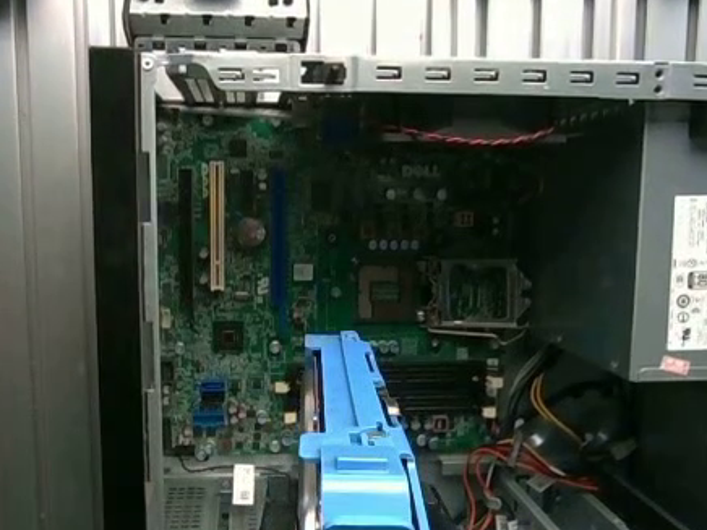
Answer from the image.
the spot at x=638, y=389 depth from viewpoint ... 19.6 in.
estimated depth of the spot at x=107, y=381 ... 10.9 in.
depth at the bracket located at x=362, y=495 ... 4.8 in.
